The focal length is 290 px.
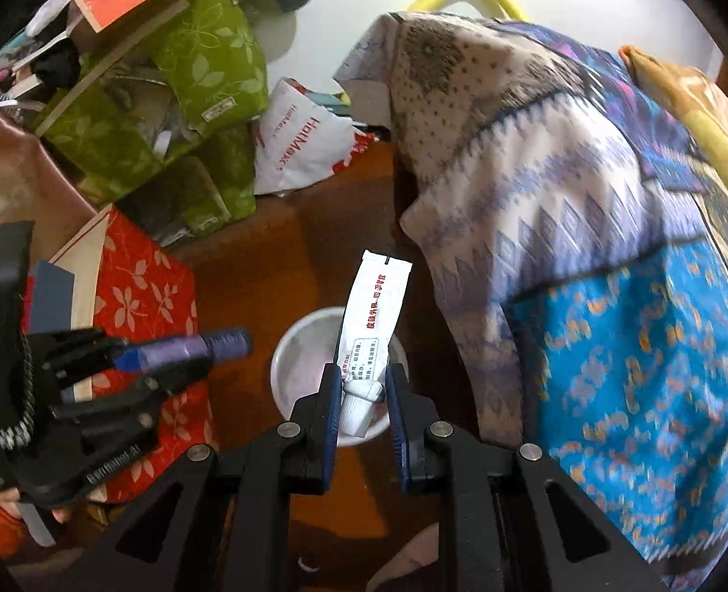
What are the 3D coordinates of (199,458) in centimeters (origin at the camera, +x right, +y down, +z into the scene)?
(-4.3, 4.2, 5.9)

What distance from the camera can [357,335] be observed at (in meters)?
0.14

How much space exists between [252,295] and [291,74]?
2.282 ft

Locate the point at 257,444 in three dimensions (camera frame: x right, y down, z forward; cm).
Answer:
(-2.8, 3.9, 6.7)

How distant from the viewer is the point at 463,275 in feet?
0.69

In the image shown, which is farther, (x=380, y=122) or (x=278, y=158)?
(x=278, y=158)

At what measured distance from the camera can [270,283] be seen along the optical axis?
65.3 centimetres

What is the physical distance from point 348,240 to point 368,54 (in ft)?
1.42

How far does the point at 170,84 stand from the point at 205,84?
0.196 feet

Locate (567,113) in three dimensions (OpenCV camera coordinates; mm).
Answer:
(123, -110, 118)

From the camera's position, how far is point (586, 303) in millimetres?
139

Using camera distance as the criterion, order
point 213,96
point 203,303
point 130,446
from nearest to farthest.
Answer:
1. point 130,446
2. point 213,96
3. point 203,303

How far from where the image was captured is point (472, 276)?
0.20 m

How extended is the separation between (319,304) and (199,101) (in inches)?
18.46

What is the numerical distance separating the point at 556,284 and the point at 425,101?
0.22 meters

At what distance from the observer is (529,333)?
168 mm

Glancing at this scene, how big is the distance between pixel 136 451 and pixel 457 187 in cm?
24.4

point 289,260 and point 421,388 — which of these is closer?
point 421,388

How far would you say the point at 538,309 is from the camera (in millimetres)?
160

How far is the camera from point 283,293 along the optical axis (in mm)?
640

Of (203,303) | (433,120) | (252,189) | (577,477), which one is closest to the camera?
(577,477)

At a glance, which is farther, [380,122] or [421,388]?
[421,388]

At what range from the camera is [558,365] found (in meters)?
0.15
